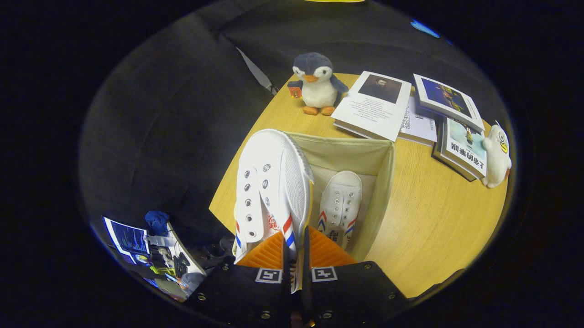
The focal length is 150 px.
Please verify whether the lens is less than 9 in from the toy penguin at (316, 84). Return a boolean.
false
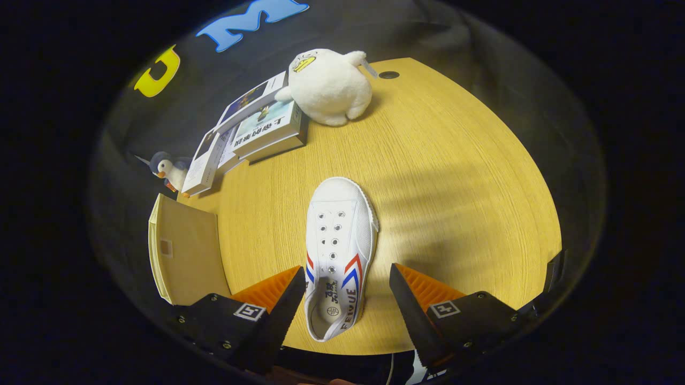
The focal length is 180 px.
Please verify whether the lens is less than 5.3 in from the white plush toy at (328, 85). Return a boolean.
false
